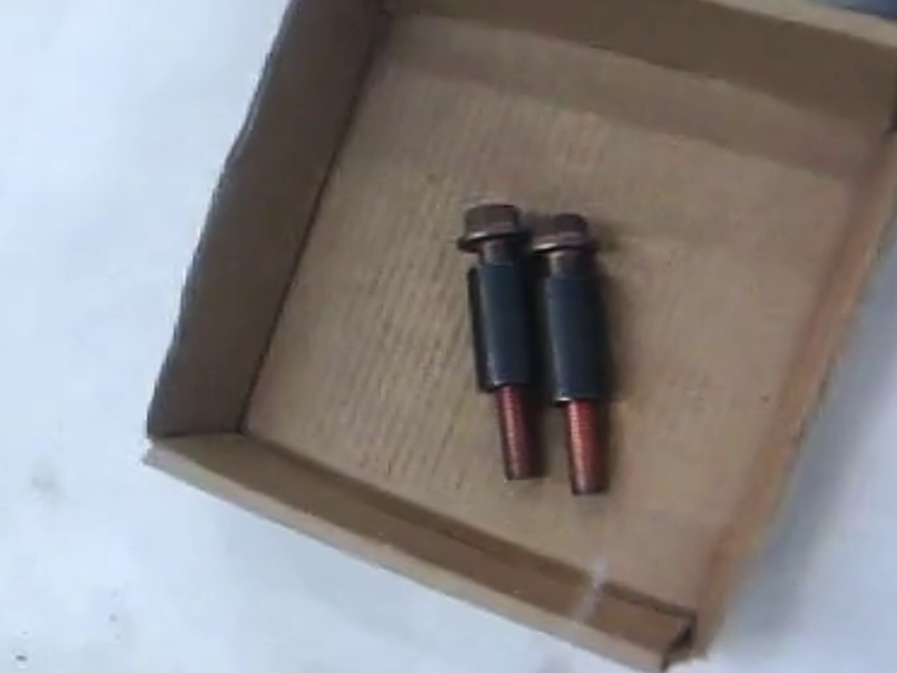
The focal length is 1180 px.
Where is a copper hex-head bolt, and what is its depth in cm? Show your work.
Location: (560, 240)
Edges: (559, 216), (598, 491)
Apparent span = sqrt((598 - 559)^2 + (491 - 216)^2) = 278 px
Physical span ≈ 7.0 cm
Distance = focal length * physical span / apparent span = 1180 * 7.0 / 278 = 29.7 cm
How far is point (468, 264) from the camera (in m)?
0.318
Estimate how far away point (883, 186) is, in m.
0.274
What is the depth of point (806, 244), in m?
0.291
